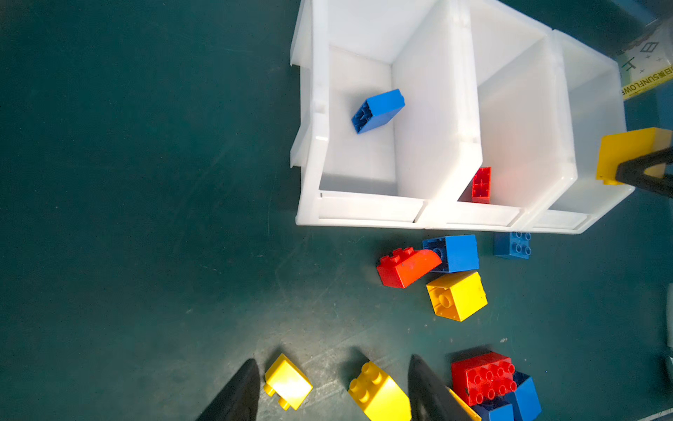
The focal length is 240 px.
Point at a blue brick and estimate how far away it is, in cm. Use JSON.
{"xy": [379, 108], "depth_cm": 20.1}
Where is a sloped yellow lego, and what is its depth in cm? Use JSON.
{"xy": [456, 293], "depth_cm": 21.8}
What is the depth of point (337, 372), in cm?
20.3
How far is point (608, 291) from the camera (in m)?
0.353
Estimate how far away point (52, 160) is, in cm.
15.3
